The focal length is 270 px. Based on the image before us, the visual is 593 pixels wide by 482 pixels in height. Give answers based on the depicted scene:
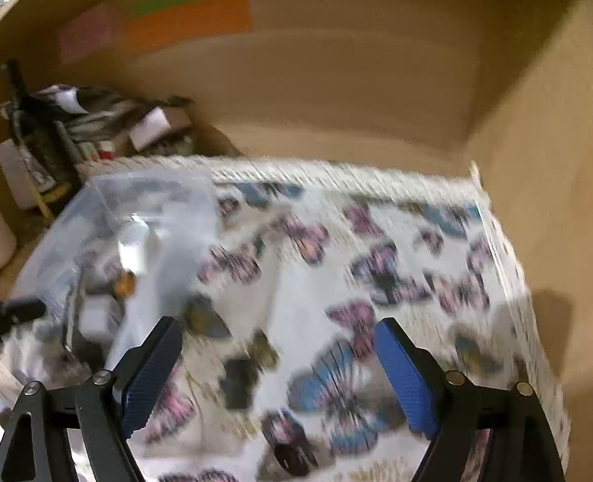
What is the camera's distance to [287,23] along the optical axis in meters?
0.275

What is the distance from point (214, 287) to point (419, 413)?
0.211m

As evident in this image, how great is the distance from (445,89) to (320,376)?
385 mm

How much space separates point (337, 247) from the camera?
27.8 centimetres

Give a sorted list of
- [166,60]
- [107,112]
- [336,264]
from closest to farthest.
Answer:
[336,264], [107,112], [166,60]

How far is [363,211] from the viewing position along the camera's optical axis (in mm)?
315

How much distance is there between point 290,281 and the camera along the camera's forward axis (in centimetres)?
25.0

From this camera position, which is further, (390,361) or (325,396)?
(325,396)

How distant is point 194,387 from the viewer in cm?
17.4

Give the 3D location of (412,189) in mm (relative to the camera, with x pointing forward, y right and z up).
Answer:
(328, 151, 67)

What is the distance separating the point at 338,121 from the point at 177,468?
438mm

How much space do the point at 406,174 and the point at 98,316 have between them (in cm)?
37.4

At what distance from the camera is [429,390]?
6.4cm

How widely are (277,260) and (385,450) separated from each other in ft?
0.641

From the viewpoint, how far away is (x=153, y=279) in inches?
8.58

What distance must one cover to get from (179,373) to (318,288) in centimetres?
14.1

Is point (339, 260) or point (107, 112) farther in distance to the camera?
point (107, 112)

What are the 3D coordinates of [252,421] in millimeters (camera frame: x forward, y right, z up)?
(160, -29, -127)

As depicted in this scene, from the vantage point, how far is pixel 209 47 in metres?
0.304

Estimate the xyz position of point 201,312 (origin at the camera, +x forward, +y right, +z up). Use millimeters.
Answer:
(222, -83, -62)

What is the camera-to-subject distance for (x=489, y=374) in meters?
0.171

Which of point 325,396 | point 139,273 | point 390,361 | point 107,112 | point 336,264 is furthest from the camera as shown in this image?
point 107,112

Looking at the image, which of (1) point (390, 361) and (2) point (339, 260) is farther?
(2) point (339, 260)
